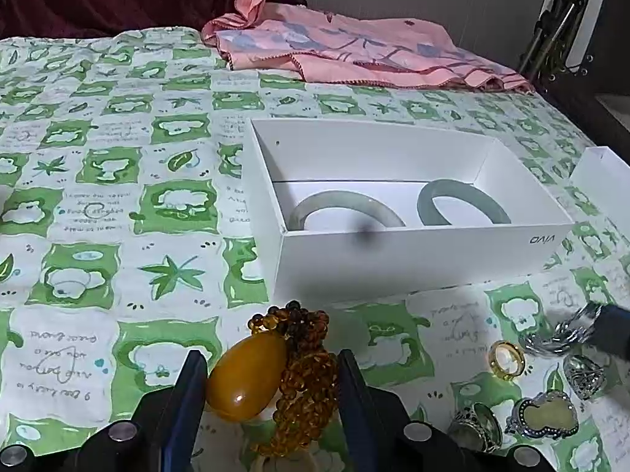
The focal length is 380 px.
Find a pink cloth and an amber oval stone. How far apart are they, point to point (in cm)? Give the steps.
Pink cloth: at (322, 60), depth ≈ 35.5 cm
Amber oval stone: at (244, 380), depth ≈ 10.9 cm
Offset across the image ≈ 25.9 cm
Depth offset = 35.5 - 10.9 = 24.6 cm
Total distance = √(offset across the image² + depth offset²) = √(25.9² + 24.6²) = 35.7 cm
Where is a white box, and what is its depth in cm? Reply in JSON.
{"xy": [292, 159], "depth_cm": 22.1}
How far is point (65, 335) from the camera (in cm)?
14.4
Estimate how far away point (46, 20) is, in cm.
40.8
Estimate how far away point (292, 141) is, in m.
0.21
